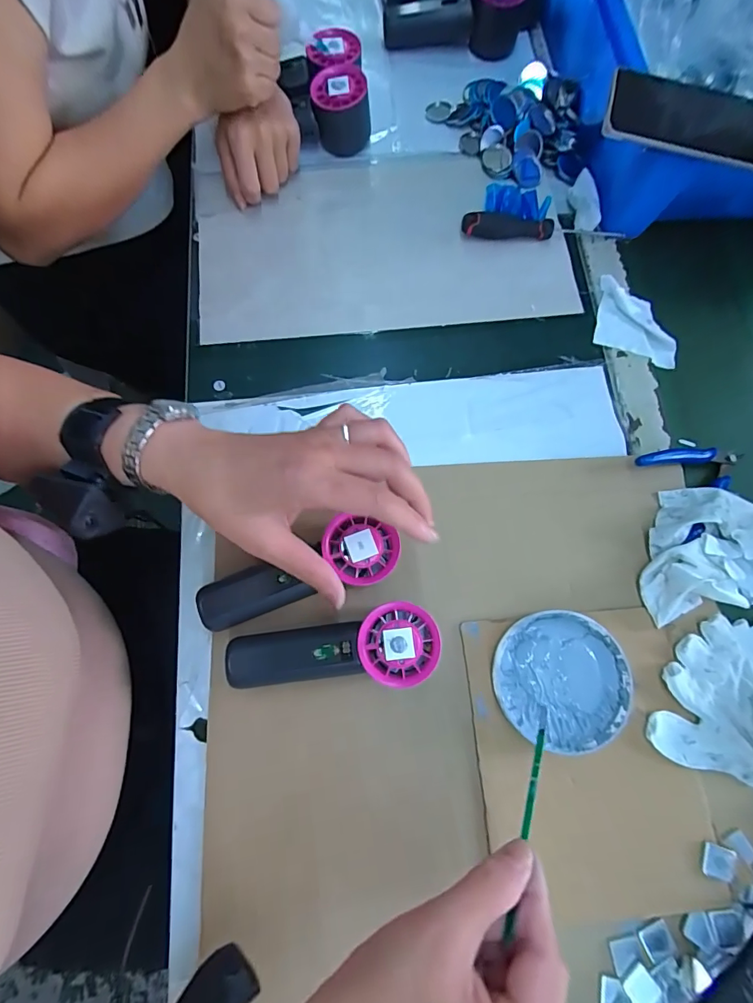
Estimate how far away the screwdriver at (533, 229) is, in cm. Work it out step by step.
Edge pixels: (461, 226), (625, 236)
True size parallel to the image plane ≈ 16.8 cm
Apparent size = √((625 - 461)² + (236 - 226)²) = 164 px
Focal length ≈ 450 px
Distance = focal length × true size / apparent size = 450 × 16.8 / 164 = 46.1 cm
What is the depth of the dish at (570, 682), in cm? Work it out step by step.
Edge pixels: (562, 610), (562, 755)
True size parallel to the image plane ≈ 11.2 cm
Apparent size = 755 - 610 = 145 px
Distance = focal length × true size / apparent size = 450 × 11.2 / 145 = 34.8 cm
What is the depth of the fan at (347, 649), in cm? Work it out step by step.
Edge pixels: (226, 646), (441, 644)
True size parallel to the image plane ≈ 16.0 cm
Apparent size = √((441 - 226)² + (646 - 644)²) = 215 px
Distance = focal length × true size / apparent size = 450 × 16.0 / 215 = 33.5 cm
